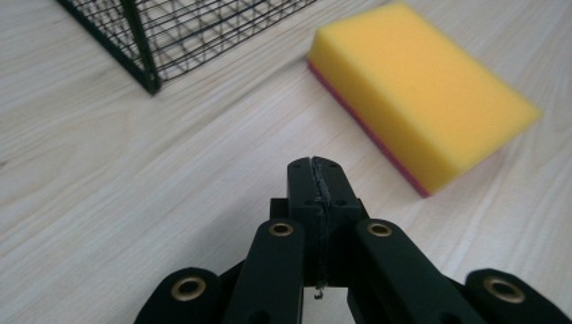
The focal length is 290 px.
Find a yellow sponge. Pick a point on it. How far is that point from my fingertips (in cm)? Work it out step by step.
Where the fingertips would meet: at (311, 181), depth: about 11.4 cm
Yellow sponge: at (436, 110), depth: about 14.4 cm
Forward = object depth - fingertip depth = 14.4 - 11.4 = 3.0 cm
Right of the fingertips: about 6.5 cm
Down from the fingertips: about -3.3 cm
Straight-line distance = sqrt(forward^2 + right^2 + down^2) = sqrt(3.0^2 + 6.5^2 + (-3.3)^2) = 7.9 cm
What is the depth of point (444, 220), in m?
0.15
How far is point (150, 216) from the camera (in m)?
0.13
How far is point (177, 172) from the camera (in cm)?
14.6
